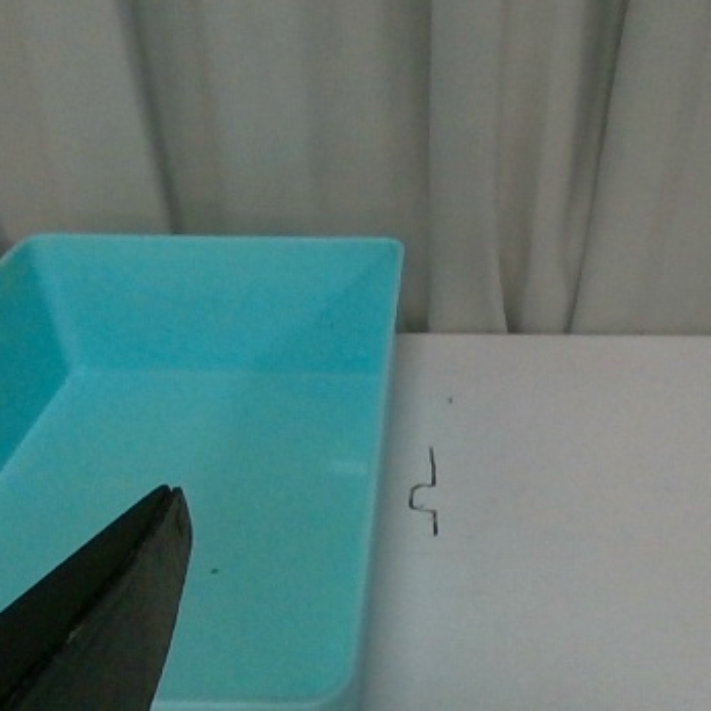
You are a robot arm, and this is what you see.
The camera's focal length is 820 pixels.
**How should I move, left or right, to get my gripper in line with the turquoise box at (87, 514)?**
To grasp the turquoise box at (87, 514), the jaws have to slide left.

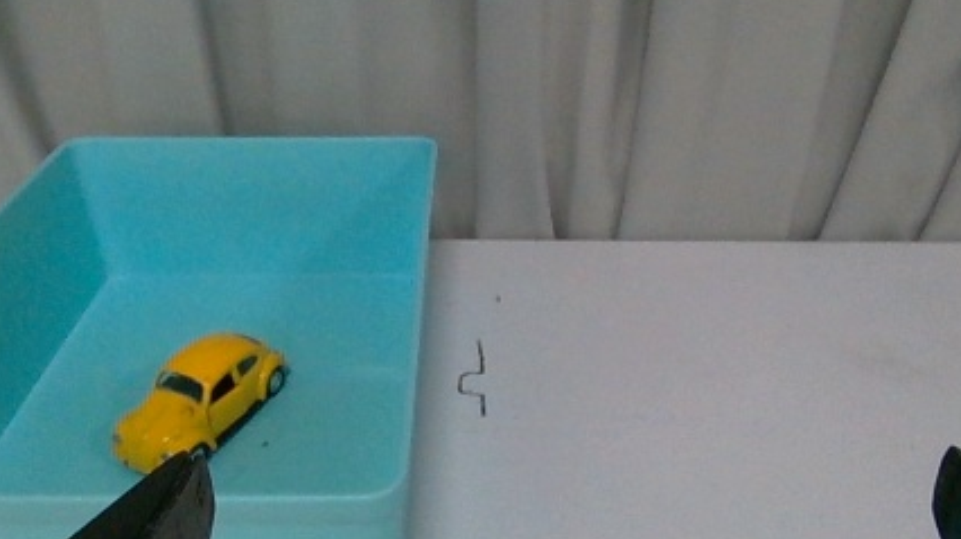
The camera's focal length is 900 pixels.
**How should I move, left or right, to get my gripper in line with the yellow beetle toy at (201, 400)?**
To grasp the yellow beetle toy at (201, 400), the jaws have to slide left.

